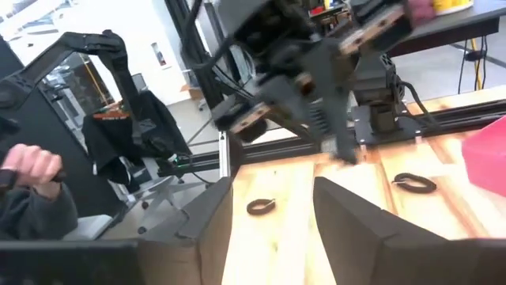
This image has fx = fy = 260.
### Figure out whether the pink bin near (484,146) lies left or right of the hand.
Right.

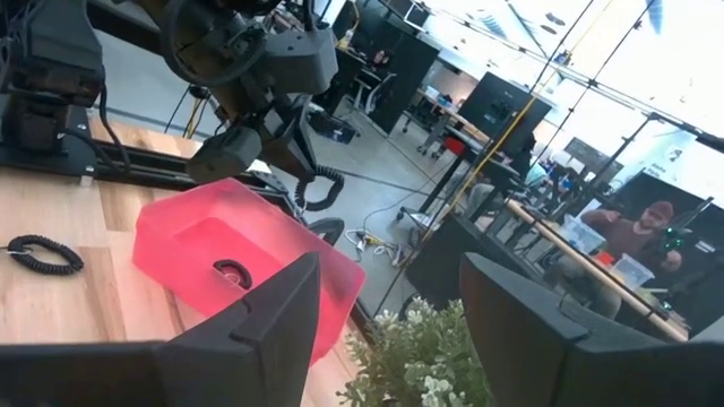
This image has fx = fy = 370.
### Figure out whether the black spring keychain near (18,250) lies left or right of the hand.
Left.

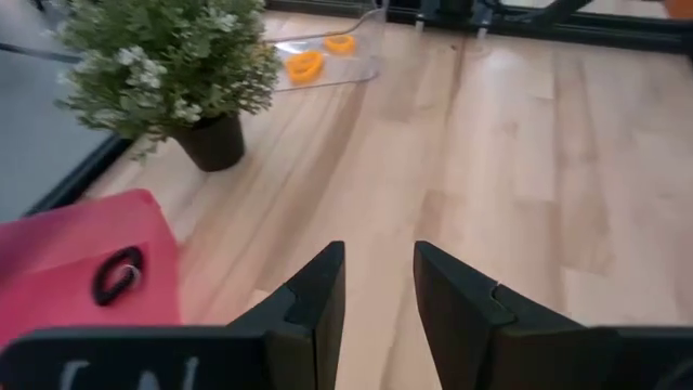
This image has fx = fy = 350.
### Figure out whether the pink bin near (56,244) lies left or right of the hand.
Left.

